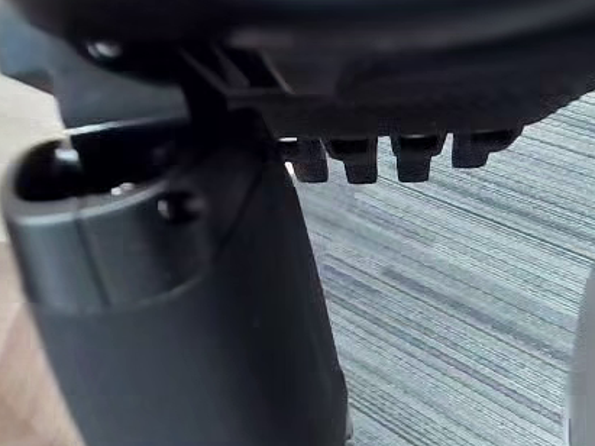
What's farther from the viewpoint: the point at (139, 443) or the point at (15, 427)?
point at (15, 427)
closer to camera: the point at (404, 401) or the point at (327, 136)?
point at (327, 136)
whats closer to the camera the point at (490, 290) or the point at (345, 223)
point at (490, 290)
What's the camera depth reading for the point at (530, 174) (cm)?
54.9
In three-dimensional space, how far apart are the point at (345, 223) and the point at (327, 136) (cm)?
59.0
